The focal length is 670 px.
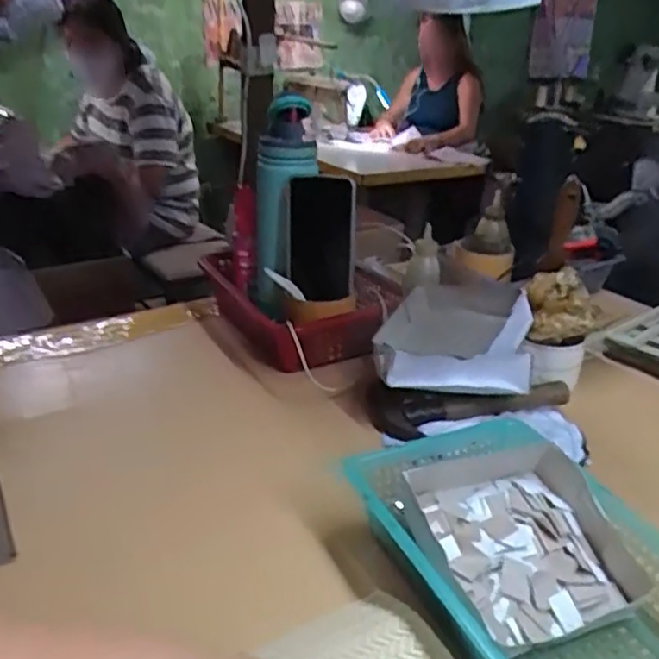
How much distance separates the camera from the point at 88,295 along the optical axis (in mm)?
1391

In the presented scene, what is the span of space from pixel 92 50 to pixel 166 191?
1.282 ft

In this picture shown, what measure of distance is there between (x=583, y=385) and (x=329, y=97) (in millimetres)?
1981

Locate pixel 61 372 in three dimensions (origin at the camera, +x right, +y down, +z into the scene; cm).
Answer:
(-30.1, 4.8, 75.5)

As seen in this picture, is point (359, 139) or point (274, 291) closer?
point (274, 291)

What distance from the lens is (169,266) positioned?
1905mm

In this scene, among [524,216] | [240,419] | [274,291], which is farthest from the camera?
[524,216]

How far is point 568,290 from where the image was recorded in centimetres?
71.2

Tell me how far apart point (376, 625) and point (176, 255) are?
1.586 metres

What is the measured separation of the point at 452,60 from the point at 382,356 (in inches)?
79.63

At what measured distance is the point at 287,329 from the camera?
695 millimetres

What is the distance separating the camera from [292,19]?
2485mm

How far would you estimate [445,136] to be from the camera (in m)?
2.360

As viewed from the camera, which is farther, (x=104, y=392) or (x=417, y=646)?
(x=104, y=392)

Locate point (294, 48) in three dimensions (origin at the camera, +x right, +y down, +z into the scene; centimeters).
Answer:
(-13.5, -108.8, 260.1)

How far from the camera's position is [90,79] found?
177.3 cm

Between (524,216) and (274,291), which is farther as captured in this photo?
(524,216)

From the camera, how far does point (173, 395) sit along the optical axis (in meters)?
0.757

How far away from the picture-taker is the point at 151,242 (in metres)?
1.859

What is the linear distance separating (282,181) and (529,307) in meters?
0.306

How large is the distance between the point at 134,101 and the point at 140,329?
102.8 centimetres

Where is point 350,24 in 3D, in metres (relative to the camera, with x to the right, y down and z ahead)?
(0.085, -1.222, 2.689)

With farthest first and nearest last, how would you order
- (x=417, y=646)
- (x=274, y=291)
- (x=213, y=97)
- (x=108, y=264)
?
(x=213, y=97) > (x=108, y=264) > (x=274, y=291) > (x=417, y=646)
